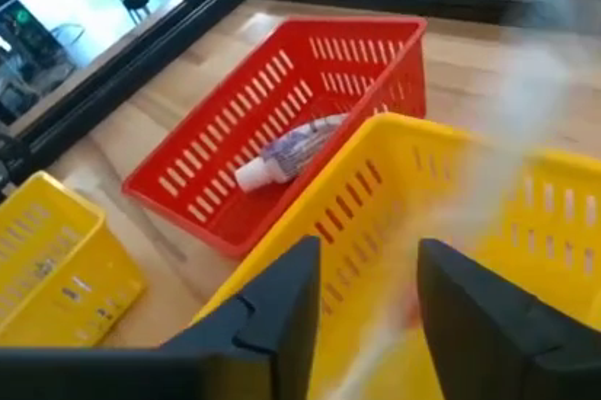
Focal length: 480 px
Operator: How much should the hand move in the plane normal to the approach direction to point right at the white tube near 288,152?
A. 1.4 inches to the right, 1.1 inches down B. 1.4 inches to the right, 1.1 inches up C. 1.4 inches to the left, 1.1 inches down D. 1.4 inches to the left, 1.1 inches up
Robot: C.
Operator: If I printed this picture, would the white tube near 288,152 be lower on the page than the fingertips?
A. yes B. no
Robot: B.
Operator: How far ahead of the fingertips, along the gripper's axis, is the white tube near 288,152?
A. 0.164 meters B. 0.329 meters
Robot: A.
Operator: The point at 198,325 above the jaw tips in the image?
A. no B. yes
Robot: A.
